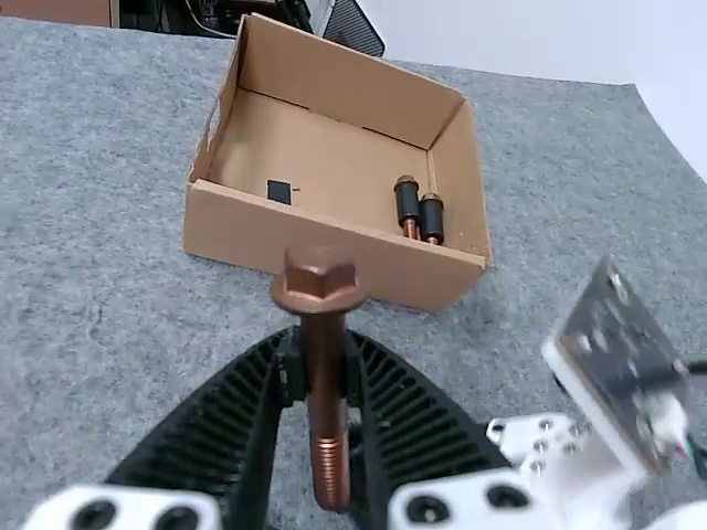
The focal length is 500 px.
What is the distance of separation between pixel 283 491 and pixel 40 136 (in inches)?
11.17

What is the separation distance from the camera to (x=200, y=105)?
1.317 ft

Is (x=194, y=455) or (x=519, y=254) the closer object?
(x=194, y=455)

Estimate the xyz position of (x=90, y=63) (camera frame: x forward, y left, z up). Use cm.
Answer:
(38.9, 19.3, 15.2)

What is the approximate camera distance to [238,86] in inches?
16.60

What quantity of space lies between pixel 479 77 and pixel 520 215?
204 millimetres

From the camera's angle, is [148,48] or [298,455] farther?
[148,48]

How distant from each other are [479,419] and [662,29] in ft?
1.866

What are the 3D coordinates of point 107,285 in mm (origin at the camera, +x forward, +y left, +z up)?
(306, 142, -16)

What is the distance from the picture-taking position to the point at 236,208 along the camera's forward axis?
27.9 cm

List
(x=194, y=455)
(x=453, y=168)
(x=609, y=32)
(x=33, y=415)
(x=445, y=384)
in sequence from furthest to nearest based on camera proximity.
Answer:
(x=609, y=32) > (x=453, y=168) > (x=445, y=384) > (x=33, y=415) > (x=194, y=455)

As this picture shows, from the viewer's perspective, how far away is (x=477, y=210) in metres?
0.348

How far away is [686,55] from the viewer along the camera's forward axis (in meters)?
0.594

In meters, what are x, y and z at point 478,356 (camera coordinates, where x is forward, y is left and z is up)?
(0.349, -0.096, -0.067)

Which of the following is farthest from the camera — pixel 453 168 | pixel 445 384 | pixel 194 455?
pixel 453 168

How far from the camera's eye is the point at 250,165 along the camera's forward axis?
0.382 m

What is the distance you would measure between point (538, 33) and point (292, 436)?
0.724 metres

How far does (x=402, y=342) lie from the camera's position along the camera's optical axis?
1.096ft

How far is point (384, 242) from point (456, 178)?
0.130m

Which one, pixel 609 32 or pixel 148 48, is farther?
pixel 609 32

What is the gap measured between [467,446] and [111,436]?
9.15 inches

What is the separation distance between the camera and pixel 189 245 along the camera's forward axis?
313 millimetres

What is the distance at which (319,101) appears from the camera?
0.425 meters
